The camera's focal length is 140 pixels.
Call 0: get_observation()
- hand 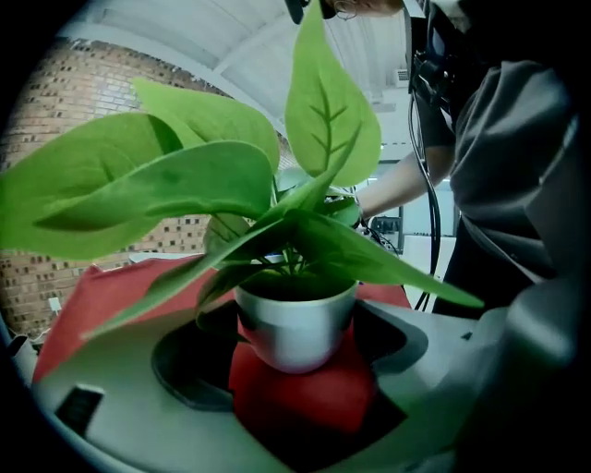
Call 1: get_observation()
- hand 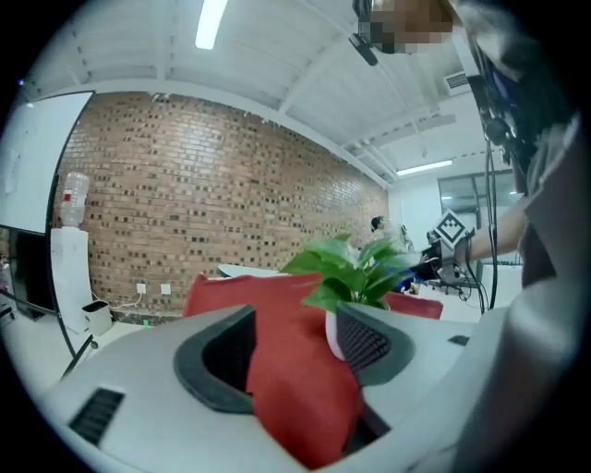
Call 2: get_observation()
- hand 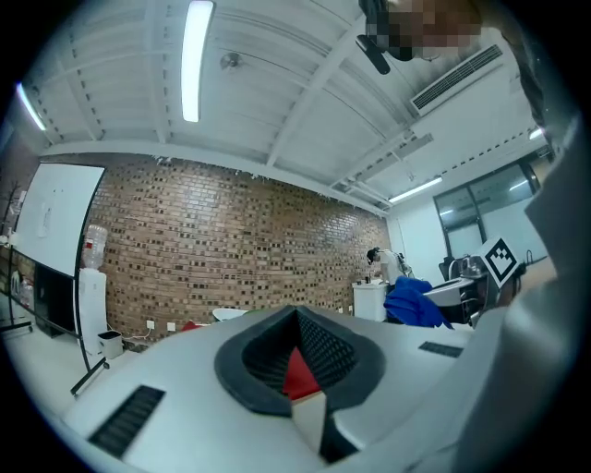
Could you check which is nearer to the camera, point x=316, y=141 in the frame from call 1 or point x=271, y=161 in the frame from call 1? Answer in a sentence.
Pretty sure it's point x=271, y=161 in the frame from call 1.
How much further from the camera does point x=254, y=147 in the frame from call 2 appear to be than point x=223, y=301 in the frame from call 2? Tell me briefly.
Something like 0.80m.
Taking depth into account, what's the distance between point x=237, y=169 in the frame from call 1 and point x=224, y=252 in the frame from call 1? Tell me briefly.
~1.07m
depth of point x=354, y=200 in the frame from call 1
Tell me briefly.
Looks like 3.09m.
